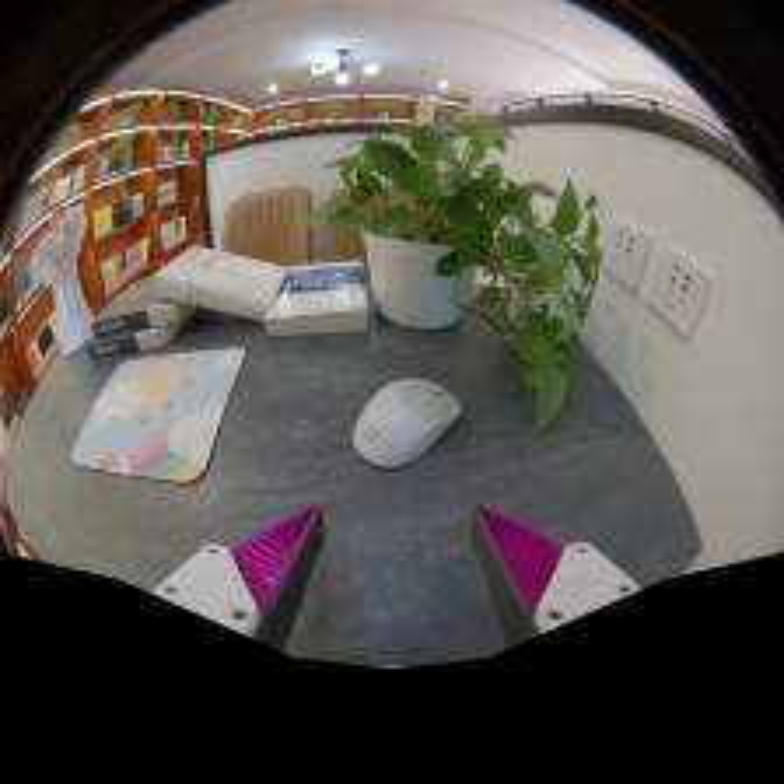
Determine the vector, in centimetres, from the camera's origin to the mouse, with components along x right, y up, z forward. (0.9, -2.2, 24.8)
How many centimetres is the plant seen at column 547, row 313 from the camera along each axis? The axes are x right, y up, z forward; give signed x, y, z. (17.9, 9.0, 31.3)
